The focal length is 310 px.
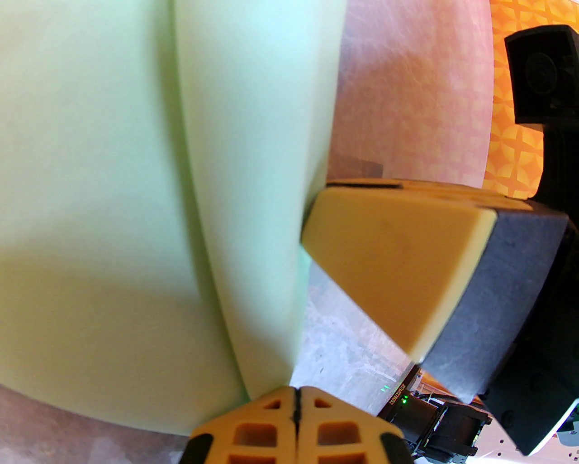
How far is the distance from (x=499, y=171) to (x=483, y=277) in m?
0.542

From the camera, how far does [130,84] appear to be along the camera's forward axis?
0.114 feet

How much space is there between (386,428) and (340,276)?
1.63 inches

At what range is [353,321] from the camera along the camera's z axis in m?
0.126

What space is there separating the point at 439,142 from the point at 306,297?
0.402ft

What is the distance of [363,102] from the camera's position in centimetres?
8.0

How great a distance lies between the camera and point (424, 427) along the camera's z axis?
0.309 meters

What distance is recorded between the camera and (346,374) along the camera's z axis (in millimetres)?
148

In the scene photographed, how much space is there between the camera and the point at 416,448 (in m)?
0.294

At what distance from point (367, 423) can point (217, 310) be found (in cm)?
4.8

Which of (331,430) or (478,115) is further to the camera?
(478,115)

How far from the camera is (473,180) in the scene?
0.295 metres

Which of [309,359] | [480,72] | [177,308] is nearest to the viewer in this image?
[177,308]

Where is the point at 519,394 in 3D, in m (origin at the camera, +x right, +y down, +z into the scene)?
(0.070, 0.046, 0.059)

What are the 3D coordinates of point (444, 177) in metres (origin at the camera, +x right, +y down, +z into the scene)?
(0.104, -0.042, 0.176)

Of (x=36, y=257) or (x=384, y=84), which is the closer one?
(x=36, y=257)

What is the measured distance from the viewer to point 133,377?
0.051 m
